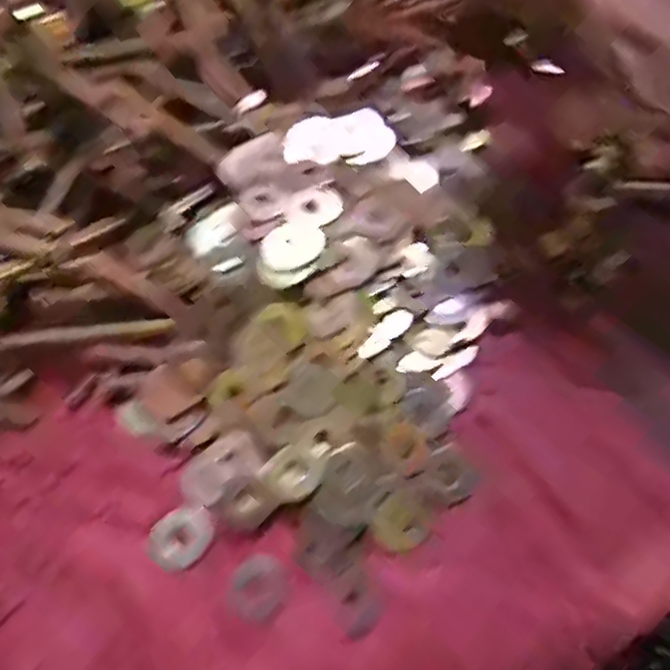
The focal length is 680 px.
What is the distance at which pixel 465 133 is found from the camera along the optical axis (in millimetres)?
389

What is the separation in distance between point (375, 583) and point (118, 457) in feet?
0.431

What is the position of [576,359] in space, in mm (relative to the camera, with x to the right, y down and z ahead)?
(120, 12, 337)

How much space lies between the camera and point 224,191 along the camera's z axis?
0.350m

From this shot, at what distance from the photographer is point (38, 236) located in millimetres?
328

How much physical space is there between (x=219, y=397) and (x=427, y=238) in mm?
135

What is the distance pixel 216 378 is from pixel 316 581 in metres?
0.104

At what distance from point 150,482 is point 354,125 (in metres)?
0.216

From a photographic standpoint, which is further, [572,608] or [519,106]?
[519,106]

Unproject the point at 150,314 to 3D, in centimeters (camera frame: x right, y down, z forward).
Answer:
(-9.1, -1.0, 33.5)

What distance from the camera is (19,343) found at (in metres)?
0.324

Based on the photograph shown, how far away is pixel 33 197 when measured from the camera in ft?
1.077

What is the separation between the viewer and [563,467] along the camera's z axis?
315 mm

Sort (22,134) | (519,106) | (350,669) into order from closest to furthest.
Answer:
(350,669) → (22,134) → (519,106)

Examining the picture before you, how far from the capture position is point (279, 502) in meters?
0.303

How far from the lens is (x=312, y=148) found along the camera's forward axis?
1.206 feet

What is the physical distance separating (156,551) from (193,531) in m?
0.018

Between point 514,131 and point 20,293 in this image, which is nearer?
point 20,293

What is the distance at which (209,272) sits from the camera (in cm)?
33.5

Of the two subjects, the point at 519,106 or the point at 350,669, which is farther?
the point at 519,106

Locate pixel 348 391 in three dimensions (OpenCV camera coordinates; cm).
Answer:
(0.6, 2.6, 31.8)

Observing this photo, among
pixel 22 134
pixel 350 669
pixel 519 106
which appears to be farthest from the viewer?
pixel 519 106

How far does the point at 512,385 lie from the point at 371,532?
0.099 metres
